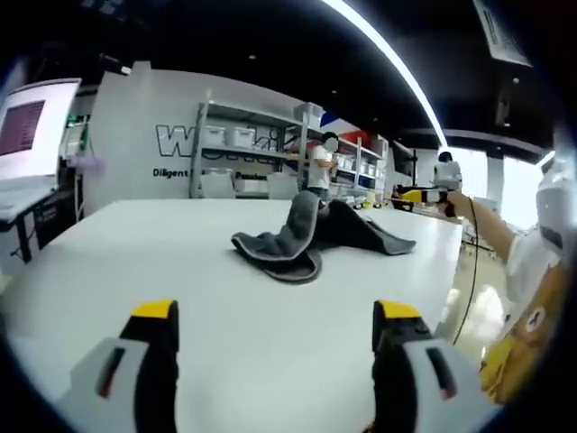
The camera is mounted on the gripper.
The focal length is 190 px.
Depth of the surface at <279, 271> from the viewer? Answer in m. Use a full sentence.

The camera's distance to the surface at <279, 271> comes out to 0.29 metres.

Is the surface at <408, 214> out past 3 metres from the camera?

No.

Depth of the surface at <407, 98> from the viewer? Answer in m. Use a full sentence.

From where the picture was taken, the surface at <407, 98> is about 2.81 metres away.

